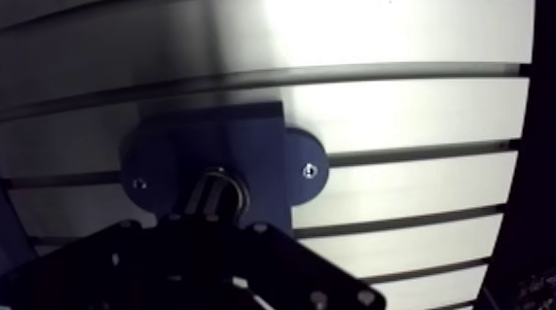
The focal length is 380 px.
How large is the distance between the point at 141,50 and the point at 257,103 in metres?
0.07

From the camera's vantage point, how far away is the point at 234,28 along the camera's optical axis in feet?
0.58

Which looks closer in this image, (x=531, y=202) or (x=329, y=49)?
(x=329, y=49)

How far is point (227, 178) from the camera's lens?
176 millimetres

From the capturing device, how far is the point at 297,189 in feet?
0.67

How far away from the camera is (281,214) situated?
0.19 meters

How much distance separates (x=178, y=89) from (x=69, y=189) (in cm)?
10.3

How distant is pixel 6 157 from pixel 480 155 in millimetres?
313

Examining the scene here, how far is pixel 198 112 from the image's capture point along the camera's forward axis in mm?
188

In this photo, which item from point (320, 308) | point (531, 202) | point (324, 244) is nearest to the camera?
point (320, 308)

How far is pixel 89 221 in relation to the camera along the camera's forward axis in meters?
0.23

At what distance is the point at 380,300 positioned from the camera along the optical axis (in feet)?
0.31

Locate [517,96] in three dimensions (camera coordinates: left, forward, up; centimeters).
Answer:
(-14.7, 19.4, 3.6)

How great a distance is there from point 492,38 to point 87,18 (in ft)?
0.73

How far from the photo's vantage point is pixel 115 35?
17.5 cm

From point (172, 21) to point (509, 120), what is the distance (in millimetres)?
204

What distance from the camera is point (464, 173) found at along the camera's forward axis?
8.52 inches

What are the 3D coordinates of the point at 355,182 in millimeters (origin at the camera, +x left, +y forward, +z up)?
(-46, 217, -16)

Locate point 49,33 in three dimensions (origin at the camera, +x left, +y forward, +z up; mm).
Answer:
(128, 172, 68)

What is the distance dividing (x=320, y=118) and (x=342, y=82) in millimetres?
23

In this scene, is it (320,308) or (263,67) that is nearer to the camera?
(320,308)

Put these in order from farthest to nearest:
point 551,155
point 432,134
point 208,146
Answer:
point 551,155
point 432,134
point 208,146

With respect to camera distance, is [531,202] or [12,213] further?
[531,202]
